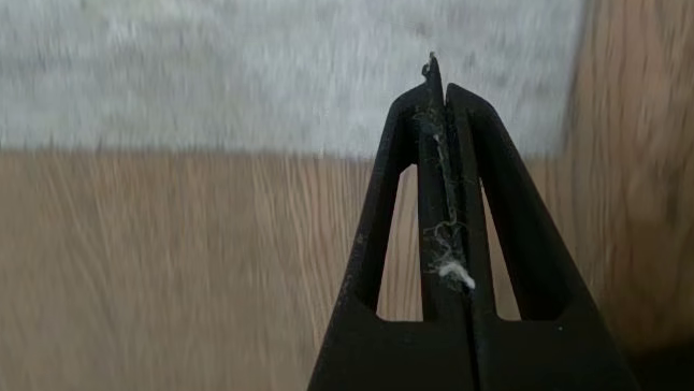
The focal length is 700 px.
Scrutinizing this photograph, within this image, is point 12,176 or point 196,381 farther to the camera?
point 196,381

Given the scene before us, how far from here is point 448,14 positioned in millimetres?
443

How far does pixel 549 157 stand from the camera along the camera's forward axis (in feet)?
1.66

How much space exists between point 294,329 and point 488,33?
11.86 inches

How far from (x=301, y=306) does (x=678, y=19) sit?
0.36 meters

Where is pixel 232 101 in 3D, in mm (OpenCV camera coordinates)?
(-81, -67, 489)

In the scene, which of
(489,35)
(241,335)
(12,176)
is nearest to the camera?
(489,35)

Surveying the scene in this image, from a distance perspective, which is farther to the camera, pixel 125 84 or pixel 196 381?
pixel 196 381

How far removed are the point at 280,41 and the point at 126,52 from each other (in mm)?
109

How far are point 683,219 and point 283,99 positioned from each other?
316 mm

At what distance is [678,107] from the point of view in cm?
47.7

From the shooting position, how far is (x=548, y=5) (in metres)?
0.43

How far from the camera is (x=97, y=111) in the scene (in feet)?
1.66

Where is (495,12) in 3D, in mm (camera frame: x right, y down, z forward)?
(96, -119, 438)

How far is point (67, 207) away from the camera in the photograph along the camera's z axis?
561 millimetres

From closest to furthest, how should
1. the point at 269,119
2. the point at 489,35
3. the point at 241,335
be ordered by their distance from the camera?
1. the point at 489,35
2. the point at 269,119
3. the point at 241,335

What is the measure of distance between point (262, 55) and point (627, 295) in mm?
346

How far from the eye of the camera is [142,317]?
609 millimetres

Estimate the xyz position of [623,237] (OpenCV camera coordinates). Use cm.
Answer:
(21.5, 3.3, 53.2)

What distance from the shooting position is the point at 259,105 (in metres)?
0.49

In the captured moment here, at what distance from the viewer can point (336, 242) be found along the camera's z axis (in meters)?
0.55

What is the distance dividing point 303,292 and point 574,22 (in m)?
0.30
